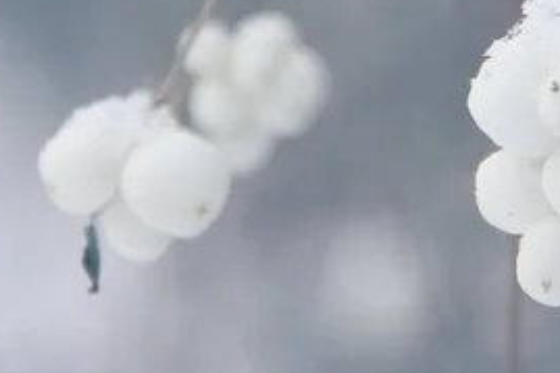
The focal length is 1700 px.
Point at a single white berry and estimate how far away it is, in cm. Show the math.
Pixel: (511, 98)
Endpoints: (498, 40), (523, 155)
Span in the image = √((523 − 498)² + (155 − 40)²) = 118 px
Actual span ≈ 1.1 cm
Depth = focal length × actual span ÷ span in the image = 1700 × 1.1 ÷ 118 = 15.8 cm
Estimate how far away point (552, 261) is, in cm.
16.2
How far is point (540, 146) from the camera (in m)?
0.162
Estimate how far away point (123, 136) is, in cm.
20.0
